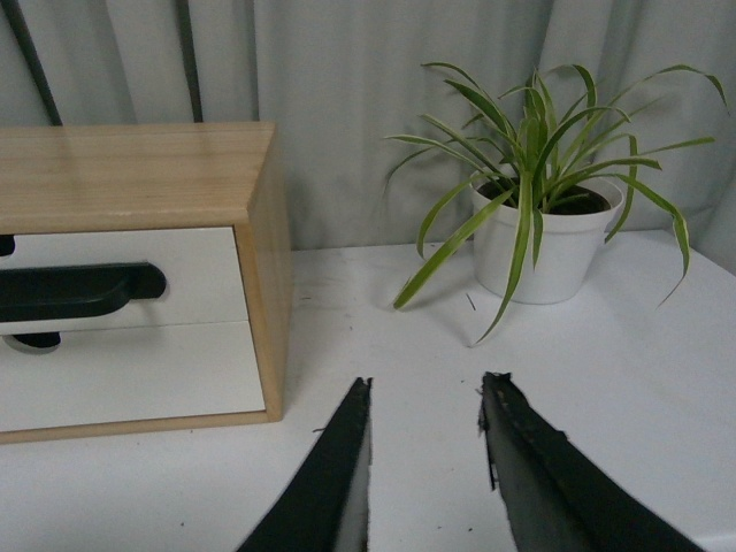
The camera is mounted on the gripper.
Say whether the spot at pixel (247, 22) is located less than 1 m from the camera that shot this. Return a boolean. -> True
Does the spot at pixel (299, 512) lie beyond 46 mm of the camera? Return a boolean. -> True
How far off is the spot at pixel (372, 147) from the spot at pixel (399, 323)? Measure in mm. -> Approx. 246 mm.
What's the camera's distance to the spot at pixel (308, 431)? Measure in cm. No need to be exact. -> Approx. 41 cm.
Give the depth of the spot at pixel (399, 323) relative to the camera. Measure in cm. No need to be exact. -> Approx. 55 cm.
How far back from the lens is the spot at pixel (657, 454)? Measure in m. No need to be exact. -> Approx. 0.39 m.
